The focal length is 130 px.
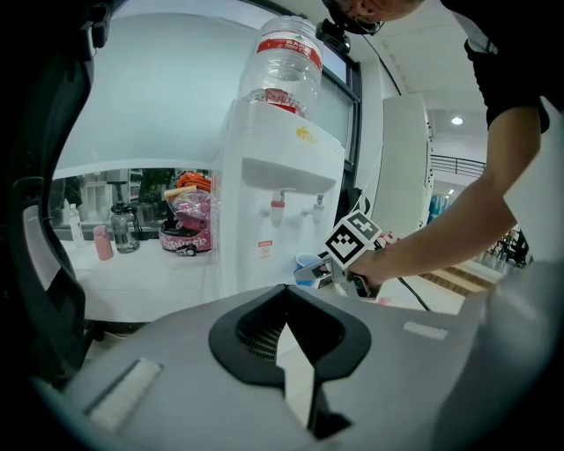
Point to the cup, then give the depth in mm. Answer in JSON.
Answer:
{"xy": [306, 261], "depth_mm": 353}

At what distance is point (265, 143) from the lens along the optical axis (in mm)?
194

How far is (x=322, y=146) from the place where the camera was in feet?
0.833

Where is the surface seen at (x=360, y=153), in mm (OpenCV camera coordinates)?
(794, -723, 1174)

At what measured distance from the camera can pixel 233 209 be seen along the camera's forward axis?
0.203m

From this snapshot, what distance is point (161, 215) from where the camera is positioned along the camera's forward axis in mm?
663

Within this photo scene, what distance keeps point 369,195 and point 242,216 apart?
4.240 feet

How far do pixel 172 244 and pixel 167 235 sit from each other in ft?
0.131

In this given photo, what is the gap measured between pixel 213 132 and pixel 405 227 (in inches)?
59.54

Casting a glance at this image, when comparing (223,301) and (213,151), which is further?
(213,151)

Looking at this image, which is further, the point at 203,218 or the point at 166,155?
the point at 166,155

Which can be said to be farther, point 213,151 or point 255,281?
point 213,151

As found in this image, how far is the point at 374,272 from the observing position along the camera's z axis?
20.0 centimetres

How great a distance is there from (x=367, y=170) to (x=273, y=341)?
1.474 m

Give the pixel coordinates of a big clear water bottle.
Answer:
(285,62)

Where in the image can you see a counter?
(131, 264)

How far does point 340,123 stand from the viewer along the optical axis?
1069 millimetres

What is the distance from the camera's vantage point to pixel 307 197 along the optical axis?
1.027 ft

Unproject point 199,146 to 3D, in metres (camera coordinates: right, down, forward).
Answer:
(-0.460, -0.420, 0.596)

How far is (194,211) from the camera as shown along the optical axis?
440 mm
